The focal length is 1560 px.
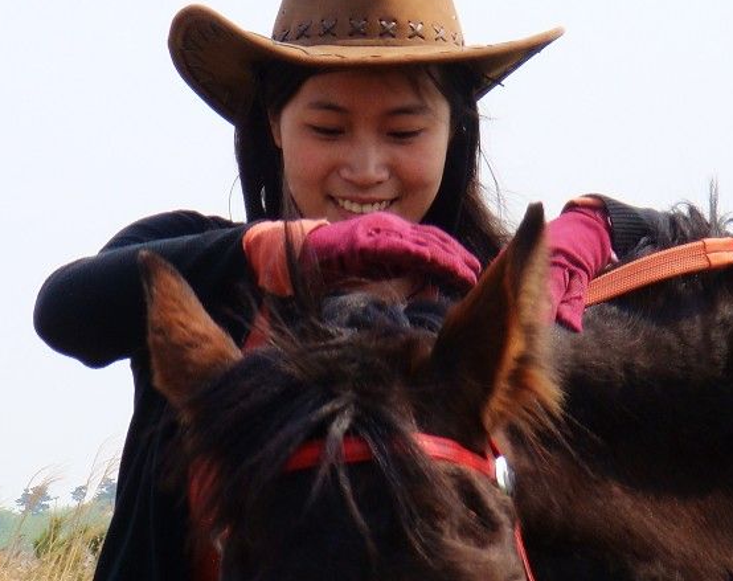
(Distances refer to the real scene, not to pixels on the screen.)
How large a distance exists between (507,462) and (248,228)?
74 centimetres

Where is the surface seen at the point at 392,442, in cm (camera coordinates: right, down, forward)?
(4, 25, 260)

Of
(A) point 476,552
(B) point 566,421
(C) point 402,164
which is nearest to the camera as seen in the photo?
(A) point 476,552

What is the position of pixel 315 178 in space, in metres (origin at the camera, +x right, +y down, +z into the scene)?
(-0.12, -0.27, 3.81)

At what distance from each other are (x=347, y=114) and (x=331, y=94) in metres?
0.06

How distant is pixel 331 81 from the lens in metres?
3.80

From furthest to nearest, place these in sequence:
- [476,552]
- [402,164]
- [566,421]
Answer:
[402,164] > [566,421] > [476,552]

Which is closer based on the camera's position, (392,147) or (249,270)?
(249,270)

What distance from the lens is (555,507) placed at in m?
3.00

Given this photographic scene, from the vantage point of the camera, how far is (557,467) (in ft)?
9.96

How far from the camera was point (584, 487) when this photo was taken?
3097 mm

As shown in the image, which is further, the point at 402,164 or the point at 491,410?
the point at 402,164

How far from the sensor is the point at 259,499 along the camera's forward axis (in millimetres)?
2609

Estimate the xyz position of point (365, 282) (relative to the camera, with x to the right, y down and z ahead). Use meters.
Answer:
(0.00, -0.02, 3.01)

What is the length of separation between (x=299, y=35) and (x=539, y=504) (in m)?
1.49

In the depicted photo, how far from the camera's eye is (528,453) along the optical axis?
9.69 ft

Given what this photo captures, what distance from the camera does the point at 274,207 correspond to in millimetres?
4150

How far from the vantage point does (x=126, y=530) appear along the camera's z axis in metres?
3.47

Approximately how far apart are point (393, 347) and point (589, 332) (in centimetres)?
65

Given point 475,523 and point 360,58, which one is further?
point 360,58

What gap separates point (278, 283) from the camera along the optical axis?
300 cm

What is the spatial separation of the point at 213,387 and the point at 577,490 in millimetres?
777

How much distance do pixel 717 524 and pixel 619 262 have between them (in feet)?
2.03
